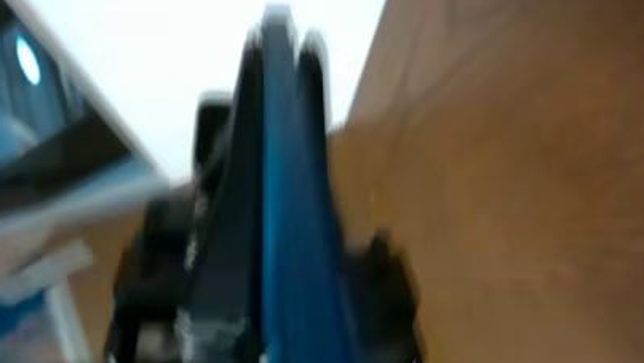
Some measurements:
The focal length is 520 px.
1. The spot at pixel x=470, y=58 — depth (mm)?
Around 496 mm.
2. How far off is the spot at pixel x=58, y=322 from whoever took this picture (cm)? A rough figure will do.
Somewhere near 80 cm.
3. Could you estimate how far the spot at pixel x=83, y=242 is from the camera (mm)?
Its depth is about 859 mm.
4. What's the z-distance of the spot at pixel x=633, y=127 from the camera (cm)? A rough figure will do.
Approximately 34 cm.
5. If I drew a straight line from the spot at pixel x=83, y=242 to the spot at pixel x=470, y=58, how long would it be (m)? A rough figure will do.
It comes to 0.69 m.
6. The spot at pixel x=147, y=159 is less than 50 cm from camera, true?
no
